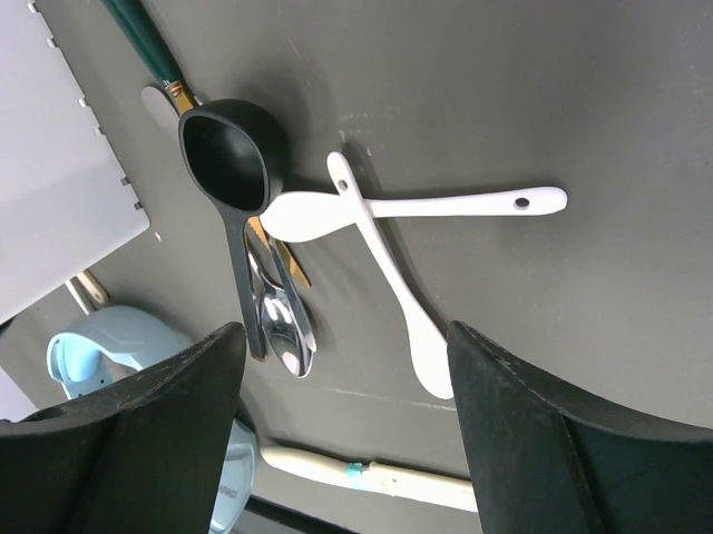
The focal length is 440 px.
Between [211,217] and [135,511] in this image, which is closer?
[135,511]

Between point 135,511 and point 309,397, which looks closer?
point 135,511

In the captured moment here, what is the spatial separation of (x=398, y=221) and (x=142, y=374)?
120 millimetres

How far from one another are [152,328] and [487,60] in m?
0.286

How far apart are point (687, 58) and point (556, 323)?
10.0 cm

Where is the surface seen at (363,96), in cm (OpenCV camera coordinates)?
(0.3, -6.6, 16.3)

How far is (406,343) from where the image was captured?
0.226 m

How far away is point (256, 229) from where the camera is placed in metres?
0.225

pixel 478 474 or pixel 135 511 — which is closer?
pixel 135 511

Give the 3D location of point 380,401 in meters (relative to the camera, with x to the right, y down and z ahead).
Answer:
(0.014, 0.079, 0.263)

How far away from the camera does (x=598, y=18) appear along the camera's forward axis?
0.394ft

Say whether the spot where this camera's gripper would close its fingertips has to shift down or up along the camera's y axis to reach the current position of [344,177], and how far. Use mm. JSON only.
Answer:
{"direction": "up", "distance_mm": 58}

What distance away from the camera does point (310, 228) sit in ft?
0.654

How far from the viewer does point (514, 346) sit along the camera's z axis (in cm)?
19.5

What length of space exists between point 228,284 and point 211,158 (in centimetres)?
10.1

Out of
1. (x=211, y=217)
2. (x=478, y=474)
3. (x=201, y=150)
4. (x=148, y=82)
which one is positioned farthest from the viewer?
(x=211, y=217)

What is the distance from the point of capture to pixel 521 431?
8.5cm

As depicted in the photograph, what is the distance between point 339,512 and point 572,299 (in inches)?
12.07

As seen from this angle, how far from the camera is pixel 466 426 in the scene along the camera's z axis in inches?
4.93

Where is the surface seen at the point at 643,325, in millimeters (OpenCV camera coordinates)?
(107, 20, 161)

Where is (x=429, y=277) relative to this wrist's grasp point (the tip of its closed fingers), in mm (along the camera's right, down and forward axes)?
(36, -17, 46)

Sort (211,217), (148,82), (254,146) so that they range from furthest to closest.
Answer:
1. (211,217)
2. (148,82)
3. (254,146)

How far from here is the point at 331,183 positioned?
19.1cm

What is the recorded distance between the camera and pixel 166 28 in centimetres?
18.8

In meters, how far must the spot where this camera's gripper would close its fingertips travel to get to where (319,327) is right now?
0.105

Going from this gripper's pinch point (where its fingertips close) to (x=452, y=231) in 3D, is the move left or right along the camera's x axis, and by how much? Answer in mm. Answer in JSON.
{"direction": "right", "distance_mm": 43}

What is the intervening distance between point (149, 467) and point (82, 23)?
223 mm
